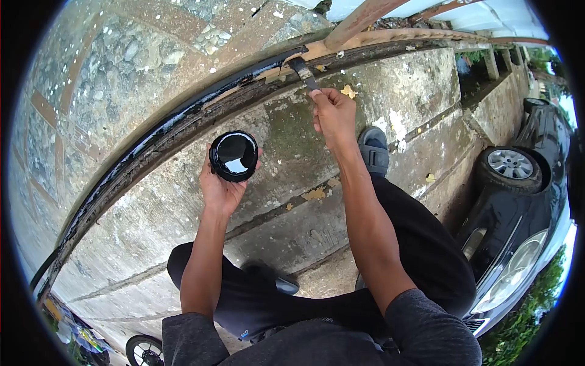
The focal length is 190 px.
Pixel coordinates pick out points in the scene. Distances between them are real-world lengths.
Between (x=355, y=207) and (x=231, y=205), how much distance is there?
0.220 metres

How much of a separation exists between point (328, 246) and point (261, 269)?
0.263 m

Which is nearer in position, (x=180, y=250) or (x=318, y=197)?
(x=180, y=250)

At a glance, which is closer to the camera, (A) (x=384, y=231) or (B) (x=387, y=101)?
(A) (x=384, y=231)

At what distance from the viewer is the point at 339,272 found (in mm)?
769

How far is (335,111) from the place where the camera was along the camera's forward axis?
10.89 inches

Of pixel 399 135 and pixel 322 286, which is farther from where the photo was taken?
pixel 322 286

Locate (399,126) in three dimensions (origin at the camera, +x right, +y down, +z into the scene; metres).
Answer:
(0.352, -0.171, 0.550)

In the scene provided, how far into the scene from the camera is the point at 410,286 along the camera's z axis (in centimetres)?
20.7

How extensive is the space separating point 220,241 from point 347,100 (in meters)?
0.339

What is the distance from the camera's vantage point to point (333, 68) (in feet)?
1.641

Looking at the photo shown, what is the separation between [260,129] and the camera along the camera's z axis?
0.446 m

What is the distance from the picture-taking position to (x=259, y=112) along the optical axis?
16.82 inches

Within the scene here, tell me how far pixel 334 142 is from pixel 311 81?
0.133 m

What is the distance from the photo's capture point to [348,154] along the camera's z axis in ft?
0.924

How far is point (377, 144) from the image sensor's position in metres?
0.513

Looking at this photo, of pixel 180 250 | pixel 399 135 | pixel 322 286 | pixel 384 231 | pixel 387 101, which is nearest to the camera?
pixel 384 231

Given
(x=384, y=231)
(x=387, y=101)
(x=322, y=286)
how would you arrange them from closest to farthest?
1. (x=384, y=231)
2. (x=387, y=101)
3. (x=322, y=286)

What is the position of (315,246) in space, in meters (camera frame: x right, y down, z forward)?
(0.072, 0.256, 0.654)

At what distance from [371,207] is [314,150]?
0.863ft

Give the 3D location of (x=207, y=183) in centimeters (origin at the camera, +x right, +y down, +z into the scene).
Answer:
(-14.9, 1.1, 29.5)

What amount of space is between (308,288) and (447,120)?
100.6 centimetres

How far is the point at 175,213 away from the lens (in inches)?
18.14
